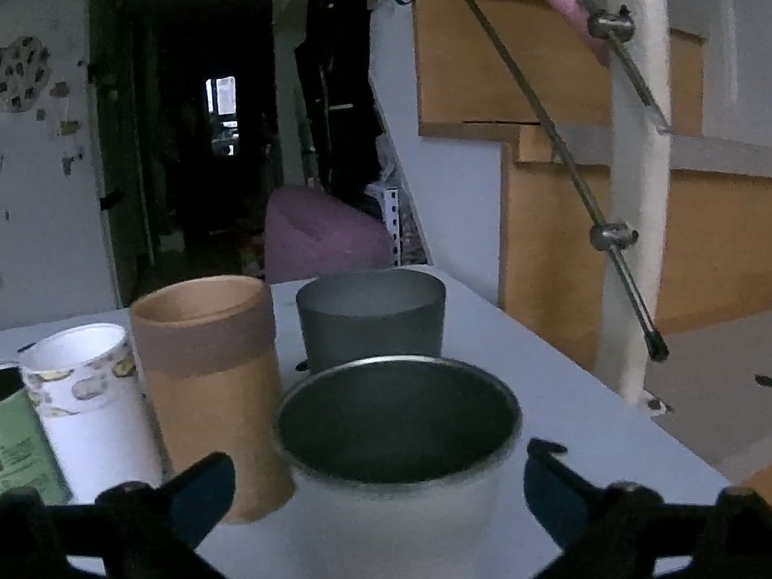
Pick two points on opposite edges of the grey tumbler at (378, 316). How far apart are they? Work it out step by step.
True size ~ 6.8 cm
Opposite edges: (302, 327), (445, 307)
Size in pixels = sqrt((445 - 302)**2 + (327 - 307)**2) = 144 px
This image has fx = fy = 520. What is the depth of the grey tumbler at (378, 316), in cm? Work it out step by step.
Depth = focal length * true size / size in pixels = 520 * 6.8 / 144 = 24.6 cm
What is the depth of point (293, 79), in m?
2.413
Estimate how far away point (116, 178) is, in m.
2.692
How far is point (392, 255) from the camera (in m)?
0.902
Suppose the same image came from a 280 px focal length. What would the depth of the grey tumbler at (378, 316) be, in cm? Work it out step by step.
Depth = focal length * true size / size in pixels = 280 * 6.8 / 144 = 13.2 cm
